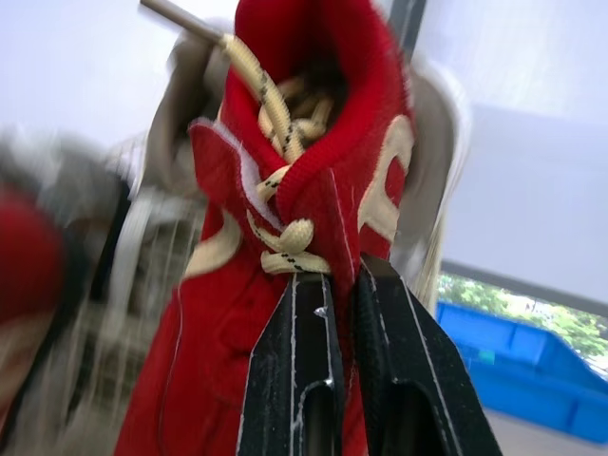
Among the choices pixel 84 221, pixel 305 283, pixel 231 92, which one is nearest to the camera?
pixel 305 283

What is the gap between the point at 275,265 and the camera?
86 millimetres

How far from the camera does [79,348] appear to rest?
196 millimetres

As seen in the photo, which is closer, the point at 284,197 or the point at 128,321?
the point at 284,197

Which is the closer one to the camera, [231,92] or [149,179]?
[231,92]

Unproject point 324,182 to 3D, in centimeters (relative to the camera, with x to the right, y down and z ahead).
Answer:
(0.5, -1.0, 7.8)

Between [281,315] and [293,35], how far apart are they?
81 mm

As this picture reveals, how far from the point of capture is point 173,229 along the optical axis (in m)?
0.22

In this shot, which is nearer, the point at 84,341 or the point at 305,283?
the point at 305,283

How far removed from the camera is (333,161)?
79 millimetres

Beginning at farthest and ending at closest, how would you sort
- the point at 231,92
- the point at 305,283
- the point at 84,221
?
the point at 84,221
the point at 231,92
the point at 305,283

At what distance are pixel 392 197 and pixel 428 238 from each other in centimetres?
8.0

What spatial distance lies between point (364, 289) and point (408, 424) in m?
0.03

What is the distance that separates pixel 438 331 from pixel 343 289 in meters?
0.02

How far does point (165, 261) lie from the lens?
0.710 feet

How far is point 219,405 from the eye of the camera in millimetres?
96

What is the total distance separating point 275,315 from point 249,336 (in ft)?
0.10

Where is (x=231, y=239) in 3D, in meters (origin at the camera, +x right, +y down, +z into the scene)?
(-0.021, 0.003, 0.112)

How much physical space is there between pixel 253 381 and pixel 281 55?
9.0 centimetres

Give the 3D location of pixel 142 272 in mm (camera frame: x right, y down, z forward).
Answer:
(-90, 23, 212)

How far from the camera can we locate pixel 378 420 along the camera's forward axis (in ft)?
0.20

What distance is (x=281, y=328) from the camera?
6.8 centimetres

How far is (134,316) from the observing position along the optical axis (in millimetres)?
206
